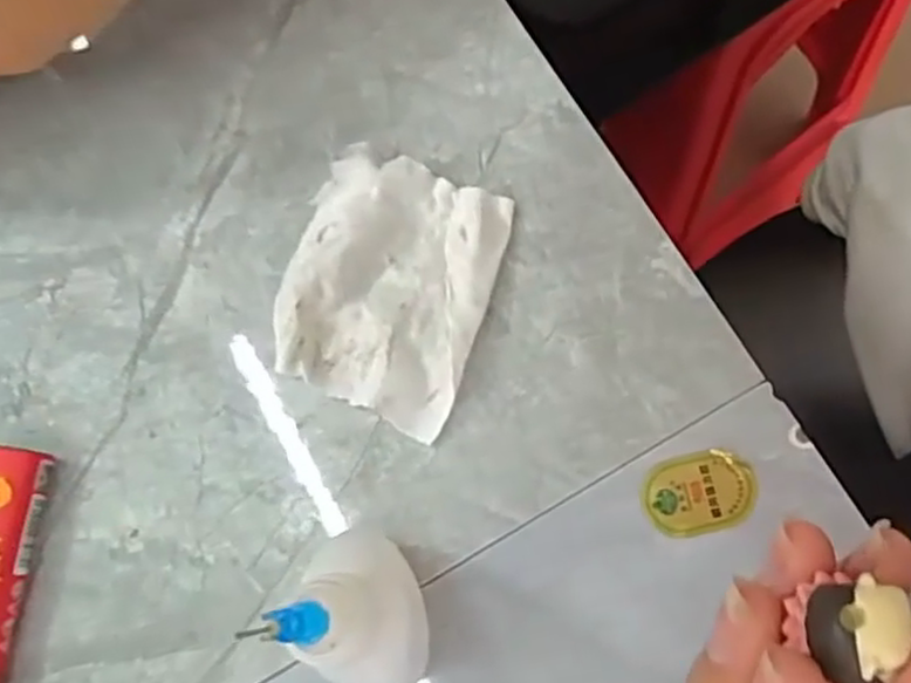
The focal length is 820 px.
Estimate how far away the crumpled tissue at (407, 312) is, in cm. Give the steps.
Endpoints: (421, 162), (327, 395)
Actual size ≈ 6.3 cm
Size in pixels = √((421 - 327)² + (395 - 162)²) = 251 px
Depth = focal length · actual size / size in pixels = 820 · 6.3 / 251 = 20.6 cm
